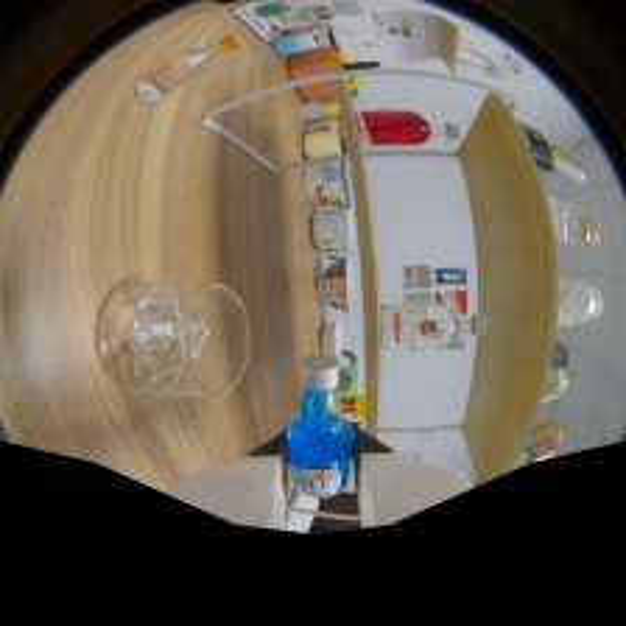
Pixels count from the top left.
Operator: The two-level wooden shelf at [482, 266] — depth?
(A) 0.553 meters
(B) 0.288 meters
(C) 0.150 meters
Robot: (B)
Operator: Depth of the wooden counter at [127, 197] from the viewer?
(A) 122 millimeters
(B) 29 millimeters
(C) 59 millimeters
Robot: (A)
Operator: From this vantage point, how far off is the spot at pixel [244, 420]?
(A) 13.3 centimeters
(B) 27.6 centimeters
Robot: (B)
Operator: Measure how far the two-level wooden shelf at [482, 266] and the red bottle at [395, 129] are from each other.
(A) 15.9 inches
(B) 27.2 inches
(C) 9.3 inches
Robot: (C)
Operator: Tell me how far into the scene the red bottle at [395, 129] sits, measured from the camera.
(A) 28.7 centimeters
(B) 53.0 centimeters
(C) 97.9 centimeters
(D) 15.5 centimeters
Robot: (D)
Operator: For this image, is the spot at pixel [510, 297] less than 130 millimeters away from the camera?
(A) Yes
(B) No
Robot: (B)
